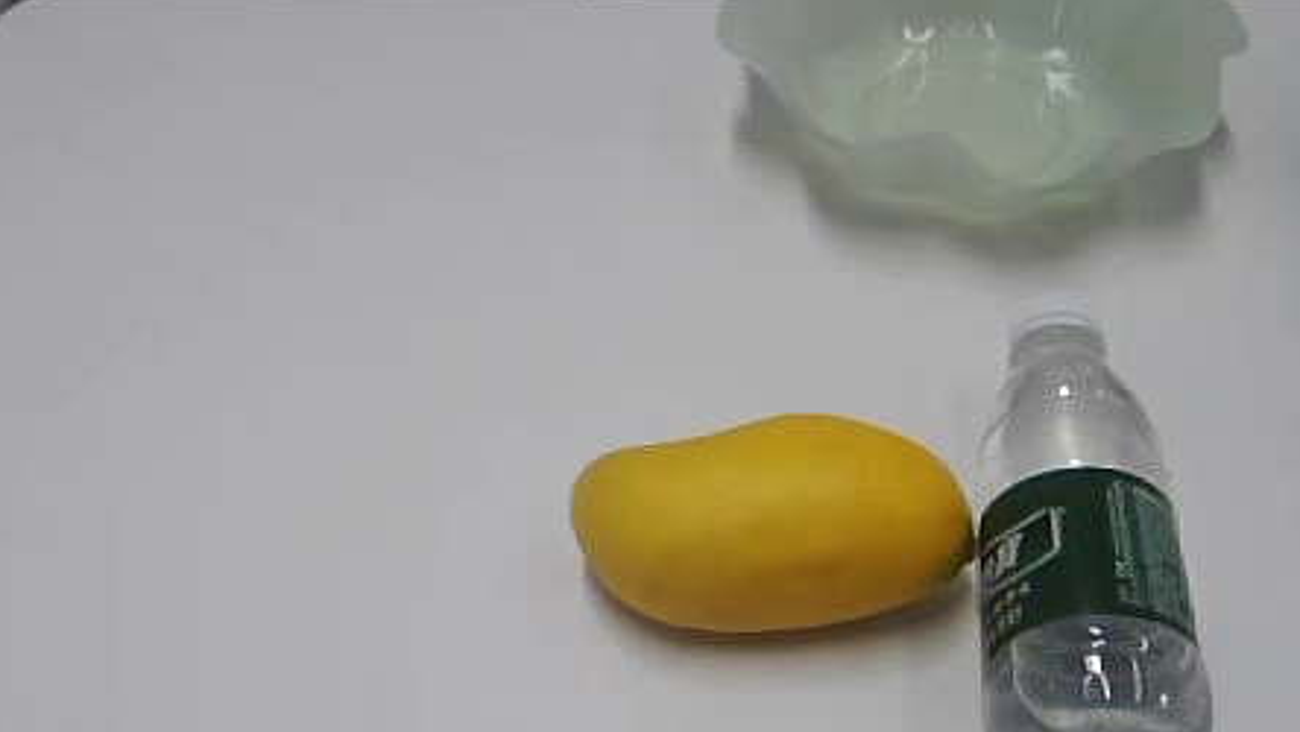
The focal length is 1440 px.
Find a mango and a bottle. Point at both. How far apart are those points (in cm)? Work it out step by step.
Mango: pixel (786, 522), depth: about 40.6 cm
Bottle: pixel (1096, 692), depth: about 37.3 cm
Gap across the image: about 9.2 cm
Depth gap = 40.6 - 37.3 = 3.3 cm
Straight-line distance = sqrt(gap across the image^2 + depth gap^2) = sqrt(9.2^2 + 3.3^2) = 9.8 cm
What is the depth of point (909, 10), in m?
0.66
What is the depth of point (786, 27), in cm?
61.6
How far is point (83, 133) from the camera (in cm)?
60.1
